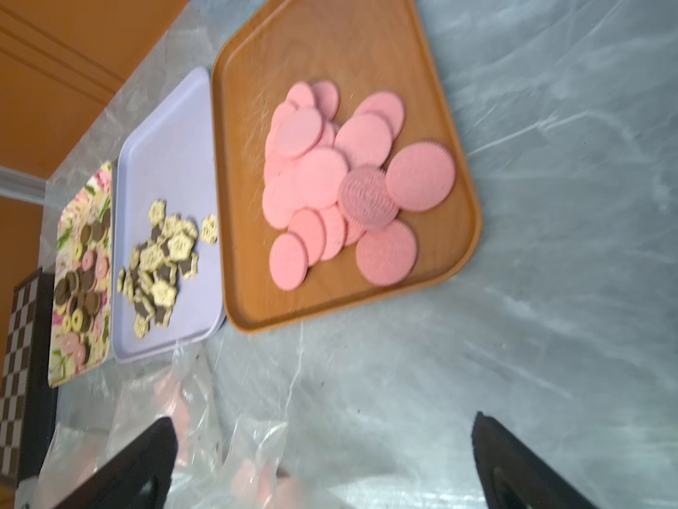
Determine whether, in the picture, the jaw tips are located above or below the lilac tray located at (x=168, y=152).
below
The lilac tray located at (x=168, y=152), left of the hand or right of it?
left
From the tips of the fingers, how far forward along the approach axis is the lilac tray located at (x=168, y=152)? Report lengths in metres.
about 0.358 metres
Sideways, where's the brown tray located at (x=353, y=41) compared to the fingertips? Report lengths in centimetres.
right by 2.2 centimetres
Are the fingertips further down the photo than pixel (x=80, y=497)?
no
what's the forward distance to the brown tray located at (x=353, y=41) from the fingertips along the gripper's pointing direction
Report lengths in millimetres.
about 244 millimetres
